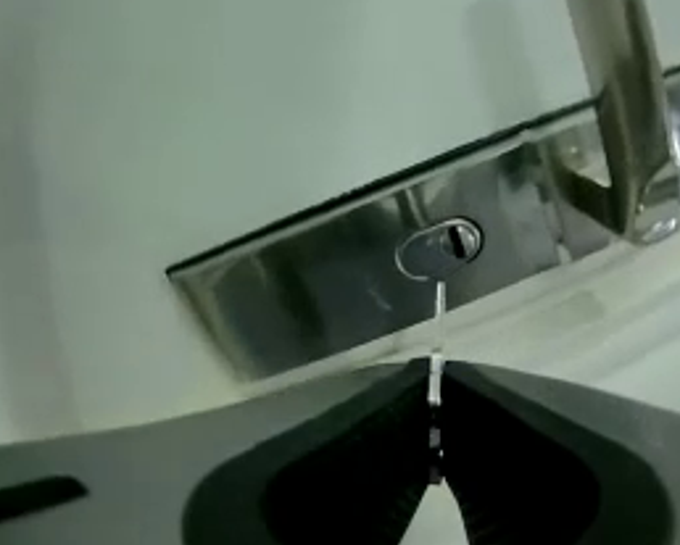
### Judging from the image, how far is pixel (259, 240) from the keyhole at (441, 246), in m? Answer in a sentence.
In the real scene, pixel (259, 240) and the keyhole at (441, 246) are separated by 0.084m, point to point.

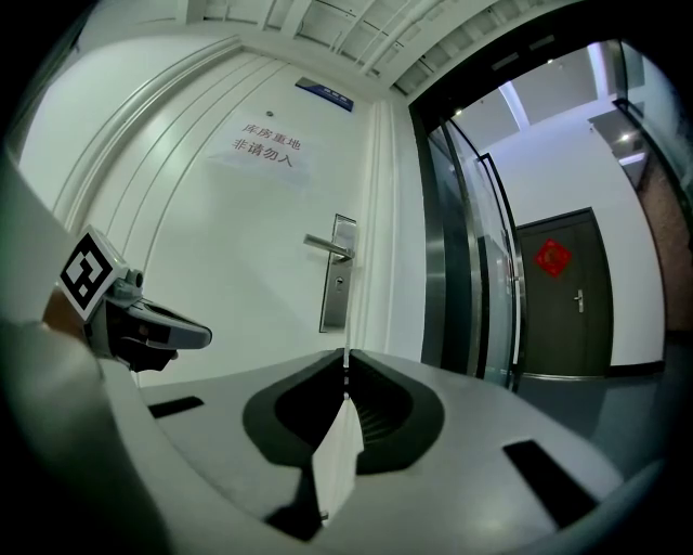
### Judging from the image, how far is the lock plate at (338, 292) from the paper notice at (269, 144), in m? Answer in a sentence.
In the real scene, the lock plate at (338, 292) and the paper notice at (269, 144) are separated by 0.471m, point to point.

